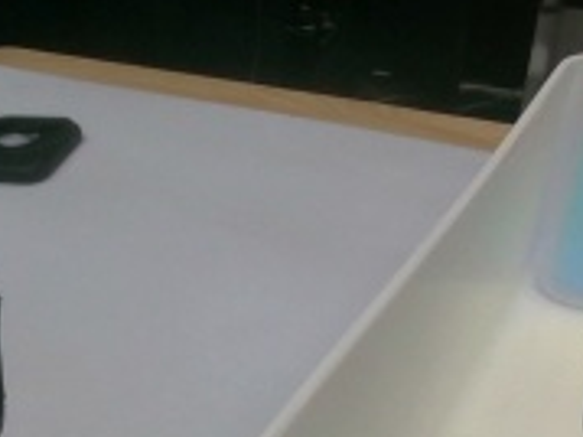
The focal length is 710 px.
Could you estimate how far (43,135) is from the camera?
1.485ft

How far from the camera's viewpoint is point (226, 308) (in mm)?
310

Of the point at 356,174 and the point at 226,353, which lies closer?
the point at 226,353

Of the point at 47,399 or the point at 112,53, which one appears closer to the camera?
the point at 47,399

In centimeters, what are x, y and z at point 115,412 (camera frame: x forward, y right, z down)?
(25.4, -6.5, 7.2)

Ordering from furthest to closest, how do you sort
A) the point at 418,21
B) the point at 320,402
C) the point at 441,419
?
the point at 418,21, the point at 441,419, the point at 320,402

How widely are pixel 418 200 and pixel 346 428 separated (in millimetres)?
255

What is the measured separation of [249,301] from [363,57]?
1.968 meters

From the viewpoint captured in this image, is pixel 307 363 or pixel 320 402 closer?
pixel 320 402

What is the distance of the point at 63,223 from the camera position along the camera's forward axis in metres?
0.374

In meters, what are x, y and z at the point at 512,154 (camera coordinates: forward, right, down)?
(0.241, 0.071, -0.020)

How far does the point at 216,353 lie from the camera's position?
0.284 m

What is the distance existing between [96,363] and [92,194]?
15.1cm

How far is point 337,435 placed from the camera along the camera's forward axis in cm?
15.1

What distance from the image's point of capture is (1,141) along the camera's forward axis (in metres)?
0.450

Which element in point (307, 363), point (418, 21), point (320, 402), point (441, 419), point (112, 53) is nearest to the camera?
point (320, 402)

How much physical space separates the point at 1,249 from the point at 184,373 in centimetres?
14.0

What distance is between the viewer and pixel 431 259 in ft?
0.598

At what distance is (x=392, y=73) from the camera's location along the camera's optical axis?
6.875 feet

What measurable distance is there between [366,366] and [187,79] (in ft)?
1.674

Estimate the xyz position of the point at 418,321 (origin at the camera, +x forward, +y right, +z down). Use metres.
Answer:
(0.186, 0.032, 0.027)

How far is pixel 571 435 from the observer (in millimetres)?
249

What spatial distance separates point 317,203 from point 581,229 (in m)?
0.136
